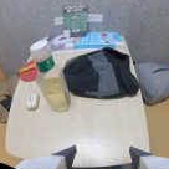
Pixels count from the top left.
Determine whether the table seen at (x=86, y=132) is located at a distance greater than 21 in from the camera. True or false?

False

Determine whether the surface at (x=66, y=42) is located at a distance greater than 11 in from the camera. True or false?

True

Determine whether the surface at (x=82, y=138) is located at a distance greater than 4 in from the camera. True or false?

True

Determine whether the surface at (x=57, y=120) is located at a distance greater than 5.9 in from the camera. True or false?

True

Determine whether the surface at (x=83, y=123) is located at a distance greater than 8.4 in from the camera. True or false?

True

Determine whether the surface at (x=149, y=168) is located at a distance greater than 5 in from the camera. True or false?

False

